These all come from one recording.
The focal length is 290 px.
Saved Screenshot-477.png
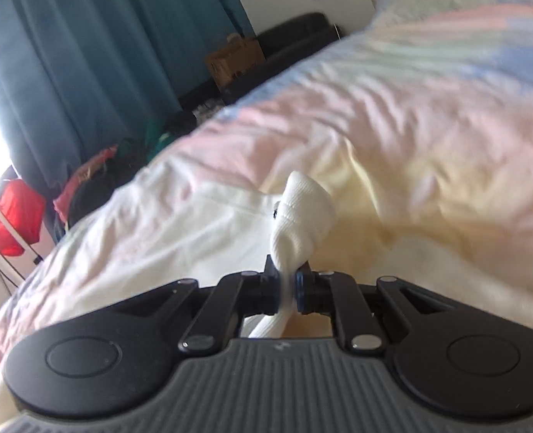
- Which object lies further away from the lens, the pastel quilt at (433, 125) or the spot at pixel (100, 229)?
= spot at pixel (100, 229)
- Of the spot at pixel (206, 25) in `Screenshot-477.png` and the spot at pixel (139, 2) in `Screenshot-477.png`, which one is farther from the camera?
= spot at pixel (206, 25) in `Screenshot-477.png`
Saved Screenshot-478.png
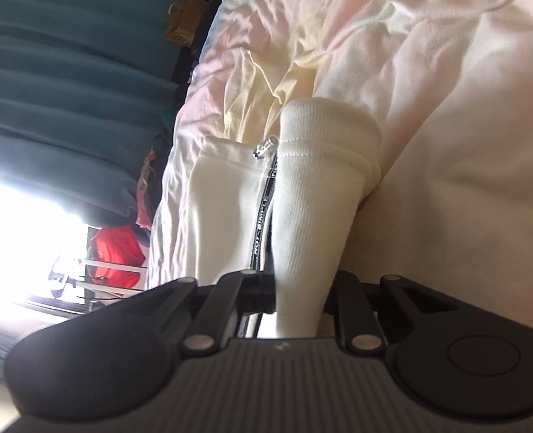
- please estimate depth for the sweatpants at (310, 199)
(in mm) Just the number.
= 94
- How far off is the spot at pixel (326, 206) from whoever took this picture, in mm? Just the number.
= 94
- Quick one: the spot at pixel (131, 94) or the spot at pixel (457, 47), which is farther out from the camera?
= spot at pixel (131, 94)
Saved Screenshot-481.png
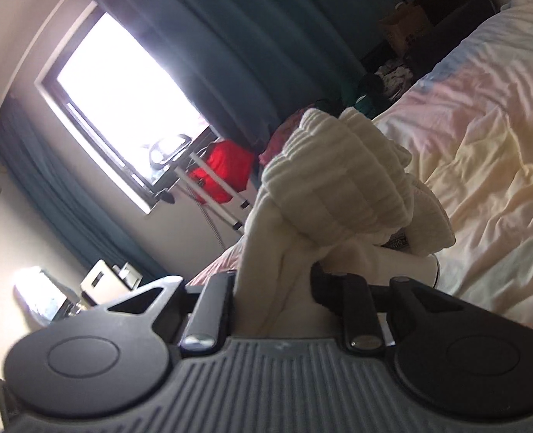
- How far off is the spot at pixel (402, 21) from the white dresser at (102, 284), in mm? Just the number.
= 2231
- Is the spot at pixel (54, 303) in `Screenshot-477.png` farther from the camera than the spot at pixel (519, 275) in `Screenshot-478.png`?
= Yes.
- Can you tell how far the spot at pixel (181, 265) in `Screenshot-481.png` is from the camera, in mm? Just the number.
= 2116
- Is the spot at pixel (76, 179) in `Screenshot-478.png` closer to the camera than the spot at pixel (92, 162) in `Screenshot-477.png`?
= No.
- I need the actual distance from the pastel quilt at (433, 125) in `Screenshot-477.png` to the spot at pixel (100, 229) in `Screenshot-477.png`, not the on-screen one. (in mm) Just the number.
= 479
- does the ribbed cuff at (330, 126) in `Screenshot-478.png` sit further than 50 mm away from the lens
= Yes.
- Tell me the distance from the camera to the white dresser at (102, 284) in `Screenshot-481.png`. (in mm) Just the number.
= 1438
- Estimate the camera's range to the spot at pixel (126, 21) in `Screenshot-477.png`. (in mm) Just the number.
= 1136
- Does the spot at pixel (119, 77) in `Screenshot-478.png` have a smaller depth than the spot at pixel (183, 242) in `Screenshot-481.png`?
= Yes.
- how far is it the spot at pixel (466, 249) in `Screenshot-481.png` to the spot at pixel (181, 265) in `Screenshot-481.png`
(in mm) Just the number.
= 2065
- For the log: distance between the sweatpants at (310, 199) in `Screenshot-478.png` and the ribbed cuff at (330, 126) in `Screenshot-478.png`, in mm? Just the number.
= 26
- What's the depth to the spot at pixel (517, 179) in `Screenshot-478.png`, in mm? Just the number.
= 81
